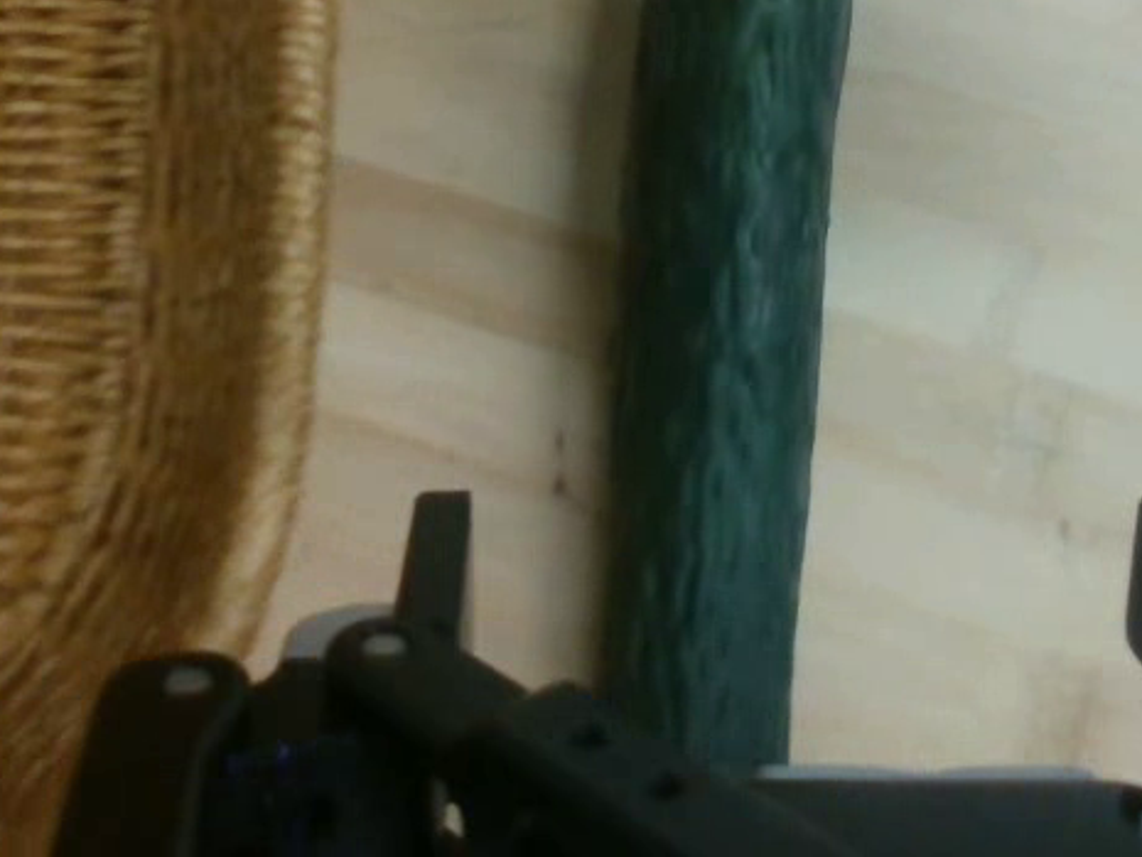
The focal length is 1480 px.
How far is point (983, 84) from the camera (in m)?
0.293
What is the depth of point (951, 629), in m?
0.279
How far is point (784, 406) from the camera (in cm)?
26.0
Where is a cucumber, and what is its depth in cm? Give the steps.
Location: (745, 20)
Edges: (624, 223), (825, 241)
Size in pixels = sqrt((825 - 624)**2 + (241 - 223)**2) = 202 px
Real size ~ 3.7 cm
Distance from the camera = focal length * real size / size in pixels = 1480 * 3.7 / 202 = 27.1 cm
